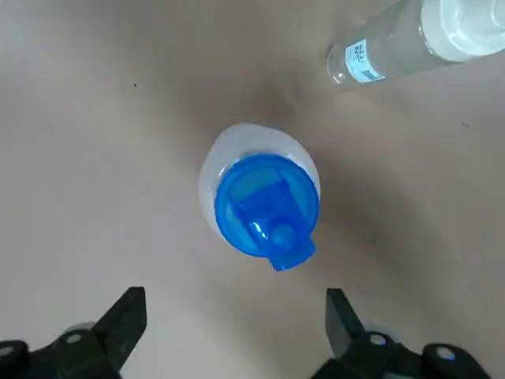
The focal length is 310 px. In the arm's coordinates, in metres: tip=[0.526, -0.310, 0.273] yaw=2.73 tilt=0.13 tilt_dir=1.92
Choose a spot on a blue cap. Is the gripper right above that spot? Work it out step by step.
Blue cap: at (267, 199)
Spot straight below the gripper: (233, 187)
Offset right in the image ~ 0.017 m
Offset up in the image ~ 0.043 m (as if seen from straight overhead; perspective puts the point's pixel below the landing spot)
Image right, in the arm's axes = (cos(yaw), sin(yaw)) = (cos(2.73), sin(2.73)) = (-0.916, 0.400)
Image up, in the arm's axes = (-sin(yaw), cos(yaw)) = (-0.400, -0.916)
Move = offset right * image right + offset up * image up = 0.017 * (-0.916, 0.400) + 0.043 * (-0.400, -0.916) = (-0.033, -0.033) m
Target = tip + move = (0.526, -0.310) + (-0.033, -0.033) = (0.493, -0.343) m
Distance to move = sqrt((-0.033)**2 + (-0.033)**2) = 0.047 m
Lined up (within 0.02 m)? 0.047 >= 0.02, so no
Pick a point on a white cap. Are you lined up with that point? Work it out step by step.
White cap: at (463, 31)
Spot straight below the gripper: (233, 187)
Offset right in the image ~ 0.137 m
Offset up in the image ~ 0.137 m
Image right, in the arm's axes = (cos(yaw), sin(yaw)) = (cos(2.73), sin(2.73)) = (-0.916, 0.400)
Image up, in the arm's axes = (-sin(yaw), cos(yaw)) = (-0.400, -0.916)
Move = offset right * image right + offset up * image up = 0.137 * (-0.916, 0.400) + 0.137 * (-0.400, -0.916) = (-0.180, -0.071) m
Target = tip + move = (0.526, -0.310) + (-0.180, -0.071) = (0.346, -0.381) m
Distance to move = sqrt((-0.180)**2 + (-0.071)**2) = 0.193 m
Lined up (within 0.02 m)? 0.193 >= 0.02, so no
